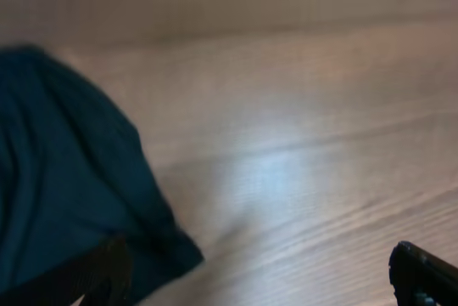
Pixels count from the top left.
how far forward must the claw go to be level with the dark fabric at pixel (75,195)
A rough figure will do.
=> 7 inches
How far do the fingertips need to slide left or right to match up with the dark fabric at pixel (75,195)? A rough figure will do.
=> left by 8 inches
